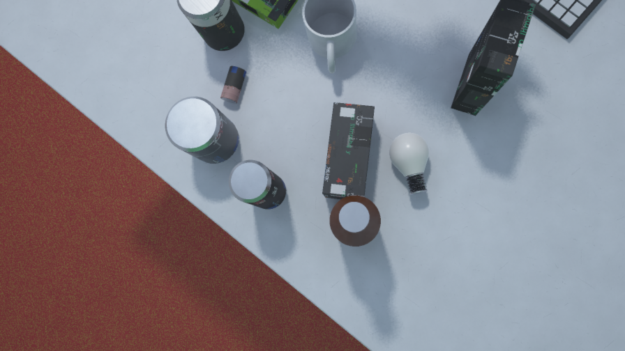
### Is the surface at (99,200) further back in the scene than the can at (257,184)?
Yes.

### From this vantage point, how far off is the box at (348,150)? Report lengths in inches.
26.6in.

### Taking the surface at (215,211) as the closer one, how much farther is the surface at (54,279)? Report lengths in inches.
39.0in.

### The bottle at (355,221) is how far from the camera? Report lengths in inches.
19.6in.

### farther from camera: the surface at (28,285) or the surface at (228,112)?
The surface at (28,285).

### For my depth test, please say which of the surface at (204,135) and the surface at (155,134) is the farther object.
The surface at (155,134).

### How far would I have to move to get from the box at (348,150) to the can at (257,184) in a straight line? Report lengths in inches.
5.5in.

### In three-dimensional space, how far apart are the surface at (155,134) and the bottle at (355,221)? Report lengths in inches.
16.1in.

